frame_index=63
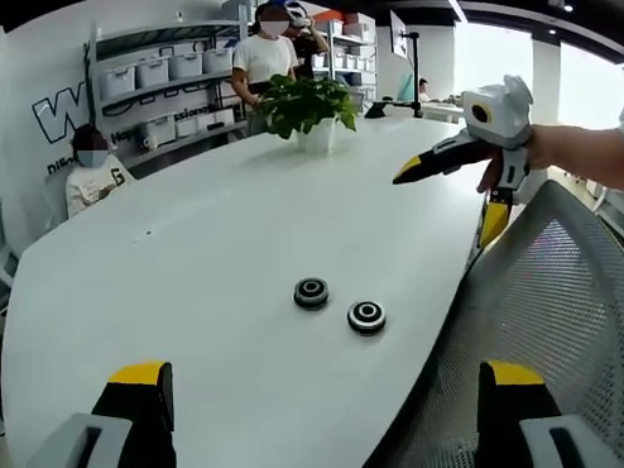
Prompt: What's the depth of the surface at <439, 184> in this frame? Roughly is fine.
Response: about 63 centimeters

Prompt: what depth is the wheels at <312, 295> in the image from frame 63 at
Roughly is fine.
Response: about 32 centimeters

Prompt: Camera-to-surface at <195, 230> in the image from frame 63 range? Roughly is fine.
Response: about 54 centimeters

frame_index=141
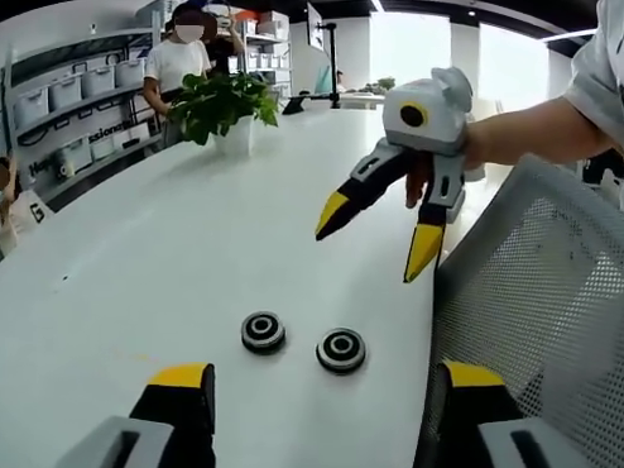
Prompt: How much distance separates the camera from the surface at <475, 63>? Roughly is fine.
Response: about 373 centimeters

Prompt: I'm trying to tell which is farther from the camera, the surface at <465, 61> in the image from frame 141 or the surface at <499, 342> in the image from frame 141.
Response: the surface at <465, 61> in the image from frame 141

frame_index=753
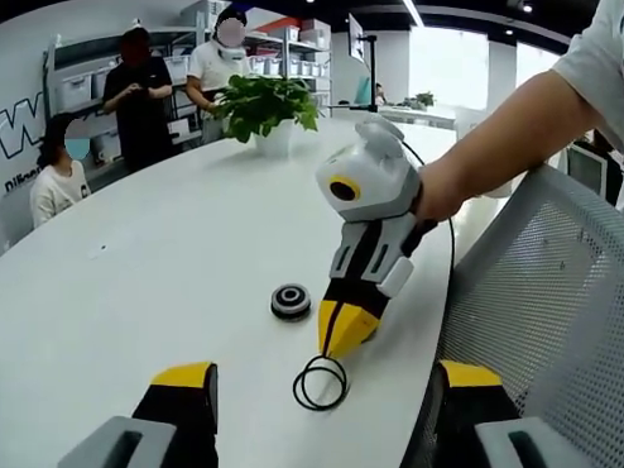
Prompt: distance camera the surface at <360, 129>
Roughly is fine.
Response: about 21 centimeters

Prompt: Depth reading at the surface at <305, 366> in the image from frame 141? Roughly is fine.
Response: about 22 centimeters

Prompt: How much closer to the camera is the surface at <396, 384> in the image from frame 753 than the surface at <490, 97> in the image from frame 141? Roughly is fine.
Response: 365 centimeters

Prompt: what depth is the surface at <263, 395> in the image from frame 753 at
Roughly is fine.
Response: about 20 centimeters

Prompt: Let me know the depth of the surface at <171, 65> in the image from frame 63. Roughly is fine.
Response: about 171 centimeters

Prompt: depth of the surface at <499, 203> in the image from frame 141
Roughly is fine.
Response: about 24 centimeters

